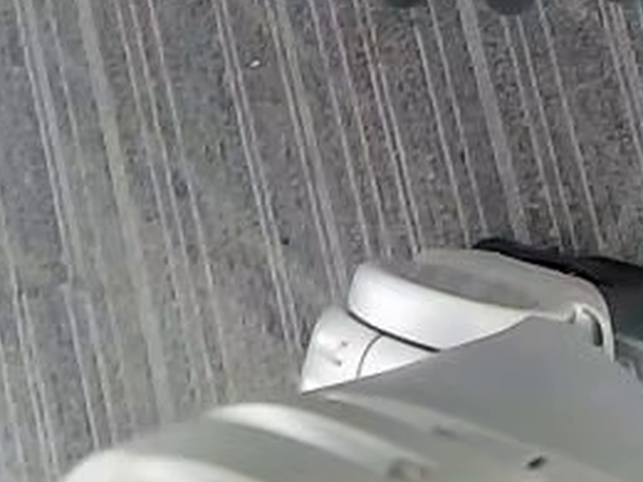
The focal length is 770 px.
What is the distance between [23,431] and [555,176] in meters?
0.493

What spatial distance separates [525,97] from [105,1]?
14.71 inches

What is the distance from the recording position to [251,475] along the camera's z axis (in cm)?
10.3

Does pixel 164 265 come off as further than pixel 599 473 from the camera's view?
Yes

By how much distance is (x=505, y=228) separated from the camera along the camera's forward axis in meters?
0.625

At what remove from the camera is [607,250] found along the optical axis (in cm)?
60.1

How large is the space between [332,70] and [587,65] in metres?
0.216

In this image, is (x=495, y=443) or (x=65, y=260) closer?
(x=495, y=443)

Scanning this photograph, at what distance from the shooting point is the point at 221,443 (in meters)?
0.109

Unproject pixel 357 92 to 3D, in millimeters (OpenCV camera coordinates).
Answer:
(29, -126, 657)

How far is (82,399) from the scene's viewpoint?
0.736 meters

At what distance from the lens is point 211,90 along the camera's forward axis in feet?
2.275

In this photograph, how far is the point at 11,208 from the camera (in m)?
0.746

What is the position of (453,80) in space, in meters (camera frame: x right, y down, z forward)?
(0.107, -0.135, 0.632)

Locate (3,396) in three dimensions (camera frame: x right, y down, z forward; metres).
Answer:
(-0.255, 0.125, 0.755)

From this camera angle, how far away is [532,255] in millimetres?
618

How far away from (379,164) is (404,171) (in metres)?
0.022

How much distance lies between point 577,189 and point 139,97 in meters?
0.382

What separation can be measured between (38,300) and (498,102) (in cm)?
42.3

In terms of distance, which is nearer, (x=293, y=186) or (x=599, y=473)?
(x=599, y=473)

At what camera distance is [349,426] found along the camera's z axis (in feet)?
0.375
